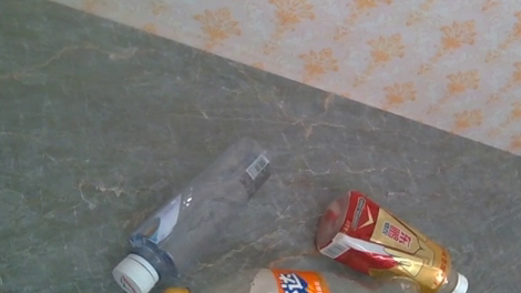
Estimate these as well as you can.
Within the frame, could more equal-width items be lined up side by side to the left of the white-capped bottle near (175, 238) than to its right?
No
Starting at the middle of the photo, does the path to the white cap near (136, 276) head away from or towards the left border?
Towards
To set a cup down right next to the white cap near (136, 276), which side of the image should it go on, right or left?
Left
